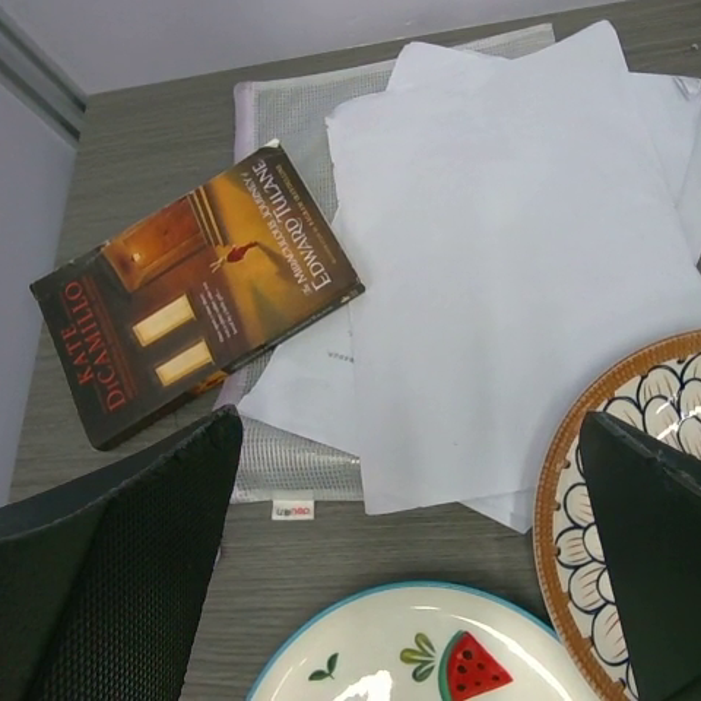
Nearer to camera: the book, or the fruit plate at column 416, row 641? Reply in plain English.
Depth-wise, of the book and the fruit plate at column 416, row 641, the nearer is the fruit plate.

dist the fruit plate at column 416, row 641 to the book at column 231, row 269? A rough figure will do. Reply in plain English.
As the crow flies, the fruit plate at column 416, row 641 to the book at column 231, row 269 is 10 in.

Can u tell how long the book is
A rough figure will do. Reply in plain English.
The true length of the book, not its pixel size, is 8 in.

